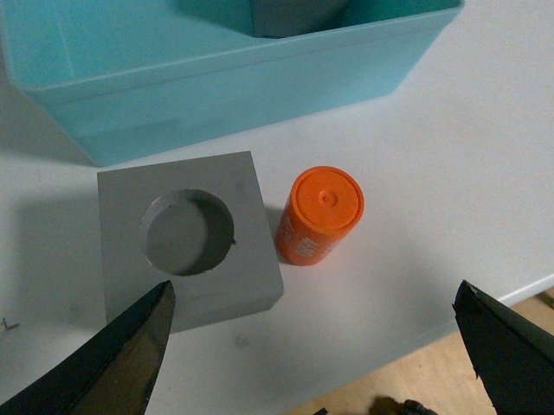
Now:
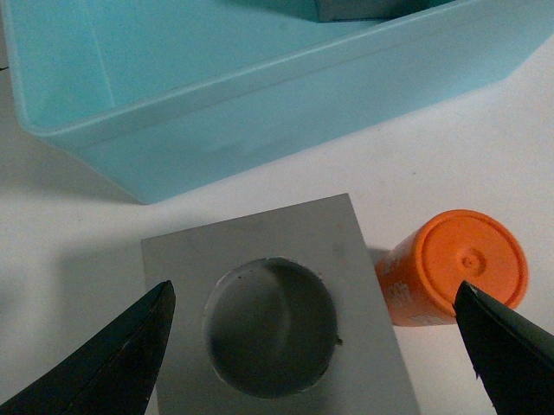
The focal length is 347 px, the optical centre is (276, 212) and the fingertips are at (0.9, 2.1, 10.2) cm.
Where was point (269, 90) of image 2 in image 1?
[202, 77]
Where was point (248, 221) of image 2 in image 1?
[179, 164]
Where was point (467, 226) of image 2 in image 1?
[328, 177]
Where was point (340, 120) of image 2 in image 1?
[261, 110]
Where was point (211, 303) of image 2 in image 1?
[147, 217]
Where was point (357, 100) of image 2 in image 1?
[273, 95]
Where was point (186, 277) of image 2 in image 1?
[129, 198]
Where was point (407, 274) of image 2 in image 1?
[288, 210]
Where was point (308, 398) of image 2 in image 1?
[210, 275]
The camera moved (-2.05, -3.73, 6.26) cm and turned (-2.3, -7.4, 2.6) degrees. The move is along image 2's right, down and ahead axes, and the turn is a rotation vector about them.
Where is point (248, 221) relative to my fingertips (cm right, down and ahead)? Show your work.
In image 1: (179, 164)
Lens distortion: small
With the camera's turn undone = (179, 164) rotated by (2.3, 7.4, -2.6) degrees = (223, 155)
Parallax in y = 155 - 221 = -66 px
Pixels from centre = 155 - 212 = -57 px
Depth = (focal length · move down - pixels from centre · move ahead) / parallax = (347 · (-3.73) - (-57) · 6.26) / (-66) = (-1294.31 - (-356.82)) / (-66) = -937.49 / (-66) = 14.2 cm
Right of the camera = (x - centre x) · depth / focal length = (248 - 276) · 14.2 / 347 = -1.1 cm
Down from the camera = (y - centre y) · depth / focal length = (221 - 212) · 14.2 / 347 = 0.4 cm
From the fingertips = (right, down, depth) - fingertips = (-1.1, 0.4, 14.2) - (0.9, 2.1, 10.2) = (-2.0, -1.7, 4.0) cm
Is that point where the fingertips would close? no
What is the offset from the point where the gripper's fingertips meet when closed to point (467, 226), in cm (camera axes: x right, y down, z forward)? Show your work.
In image 1: (328, 177)
Lens distortion: small
With the camera's turn undone = (328, 177) rotated by (2.3, 7.4, -2.6) degrees = (373, 158)
Parallax in x = 373 - 467 = -94 px
Pixels from centre = 373 - 276 = 97 px
Depth = (focal length · move right - pixels from centre · move ahead) / parallax = (347 · (-2.05) - 97 · 6.26) / (-94) = (-711.35 - 607.22) / (-94) = -1318.57 / (-94) = 14.0 cm
Right of the camera = (x - centre x) · depth / focal length = (467 - 276) · 14.0 / 347 = 7.7 cm
Down from the camera = (y - centre y) · depth / focal length = (226 - 212) · 14.0 / 347 = 0.6 cm
From the fingertips = (right, down, depth) - fingertips = (7.7, 0.6, 14.0) - (0.9, 2.1, 10.2) = (6.8, -1.5, 3.8) cm
Is that point where the fingertips would close? no
